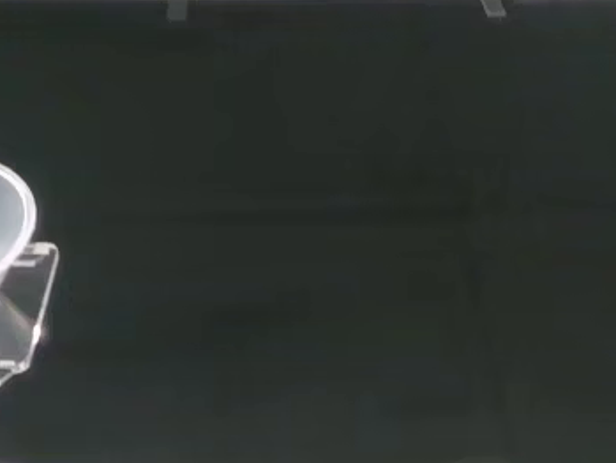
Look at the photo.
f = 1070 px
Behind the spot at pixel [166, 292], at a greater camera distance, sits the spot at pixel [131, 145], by 13 centimeters.
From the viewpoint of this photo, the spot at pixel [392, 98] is 90 centimeters away.
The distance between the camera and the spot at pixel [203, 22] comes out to 99 centimeters.
